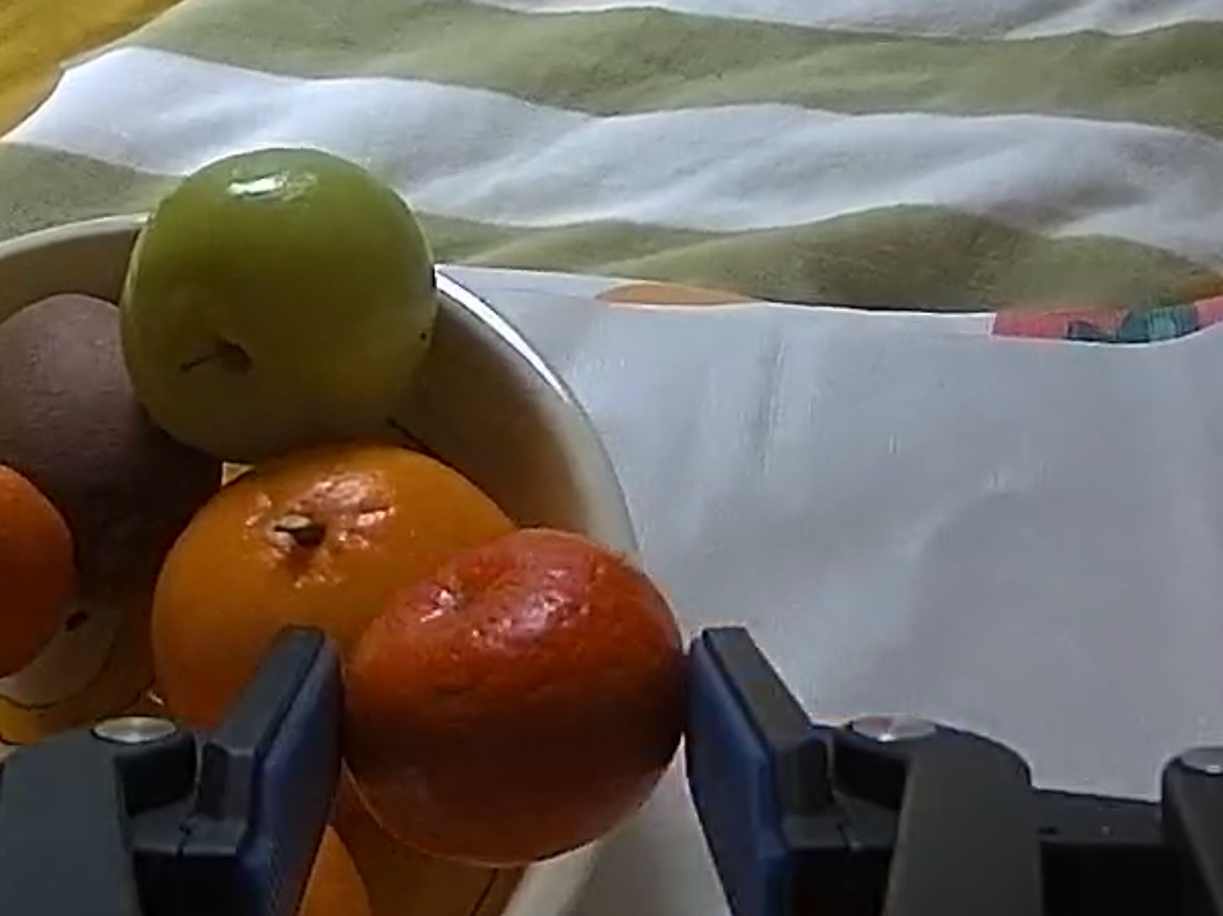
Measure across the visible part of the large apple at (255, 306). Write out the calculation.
Actual size ≈ 5.4 cm
Opposite edges: (122, 339), (432, 263)
Size in pixels = √((432 − 122)² + (339 − 263)²) = 319 px
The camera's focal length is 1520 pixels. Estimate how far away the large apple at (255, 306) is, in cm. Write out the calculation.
Depth = focal length × actual size ÷ size in pixels = 1520 × 5.4 ÷ 319 = 25.7 cm
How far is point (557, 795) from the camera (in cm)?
12.5
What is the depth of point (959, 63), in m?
0.62
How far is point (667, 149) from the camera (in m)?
0.62
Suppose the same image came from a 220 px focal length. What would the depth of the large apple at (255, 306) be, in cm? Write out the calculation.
Depth = focal length × actual size ÷ size in pixels = 220 × 5.4 ÷ 319 = 3.7 cm
